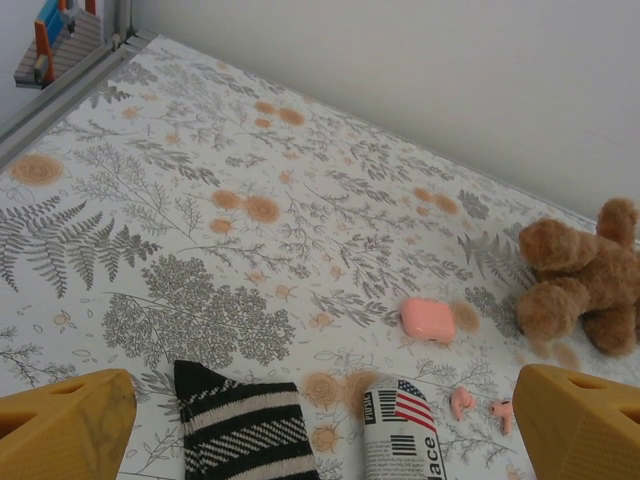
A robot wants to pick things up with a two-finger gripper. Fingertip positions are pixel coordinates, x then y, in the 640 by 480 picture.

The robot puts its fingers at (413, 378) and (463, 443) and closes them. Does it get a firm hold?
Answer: No

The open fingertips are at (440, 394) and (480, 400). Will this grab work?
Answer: Yes

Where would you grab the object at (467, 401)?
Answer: [[450, 382], [471, 419]]

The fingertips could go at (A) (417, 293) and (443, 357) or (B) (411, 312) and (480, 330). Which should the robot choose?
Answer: A

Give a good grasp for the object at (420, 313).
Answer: [[386, 309], [459, 335]]

